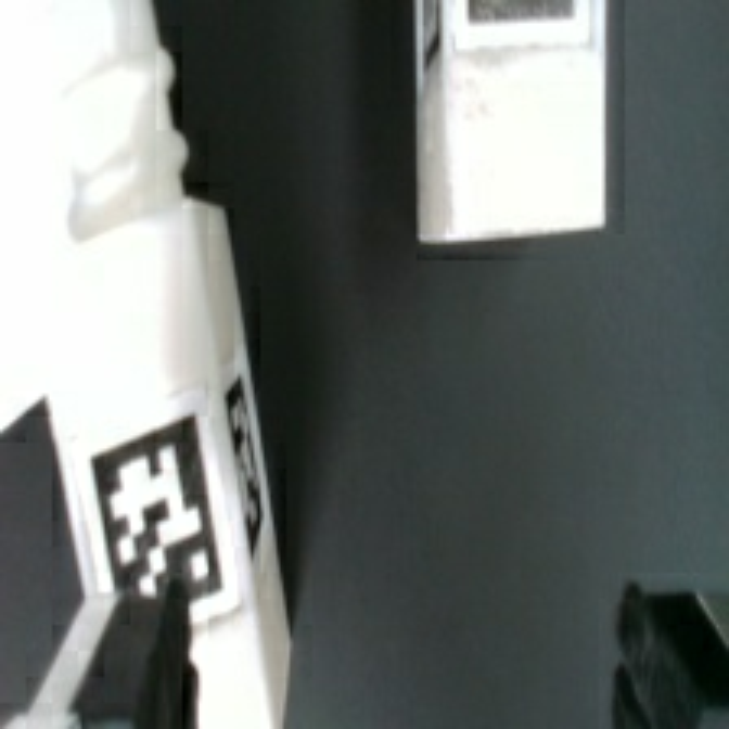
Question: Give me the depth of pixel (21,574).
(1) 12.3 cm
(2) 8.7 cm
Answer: 1

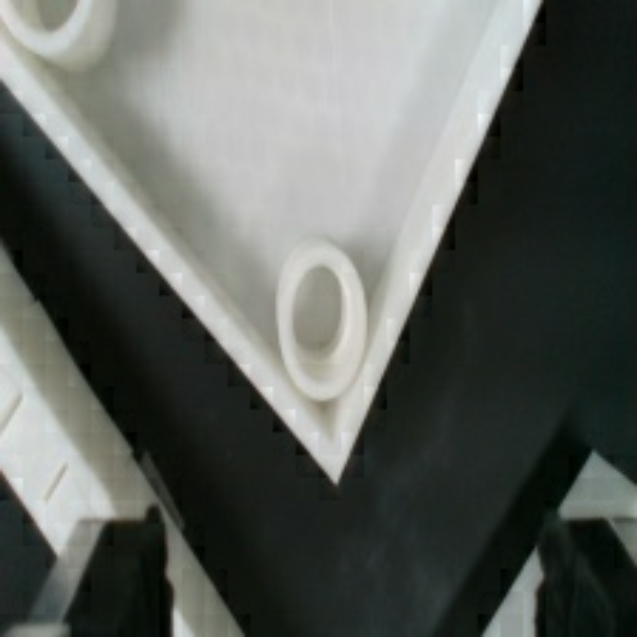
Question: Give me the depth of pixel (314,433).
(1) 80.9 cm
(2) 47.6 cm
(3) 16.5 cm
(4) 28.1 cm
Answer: 3

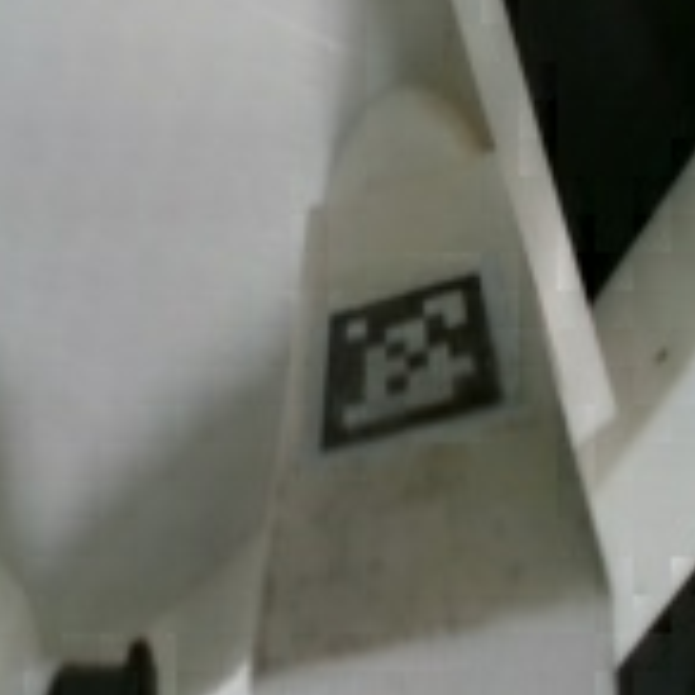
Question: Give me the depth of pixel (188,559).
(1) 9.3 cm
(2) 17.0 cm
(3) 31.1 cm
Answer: 2

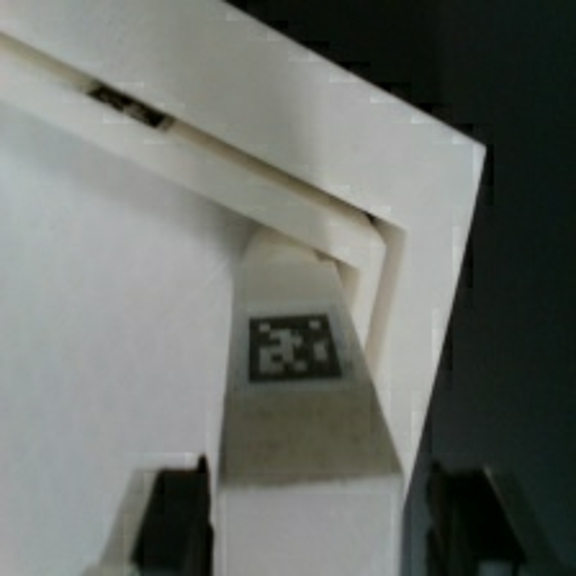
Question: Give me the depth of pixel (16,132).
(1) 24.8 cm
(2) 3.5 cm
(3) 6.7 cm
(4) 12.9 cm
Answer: 4

